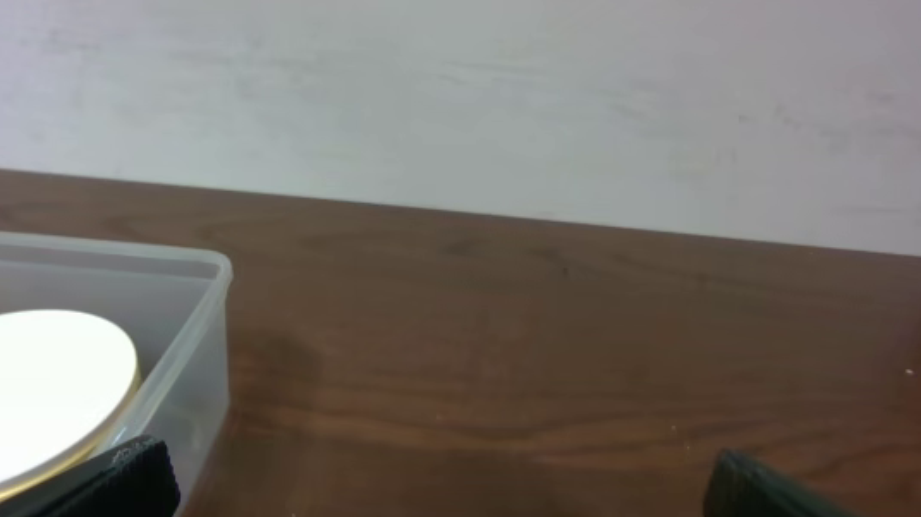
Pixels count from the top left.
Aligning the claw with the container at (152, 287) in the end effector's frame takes 15 centimeters left and 5 centimeters down.
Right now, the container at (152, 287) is 26 centimeters from the gripper tips.
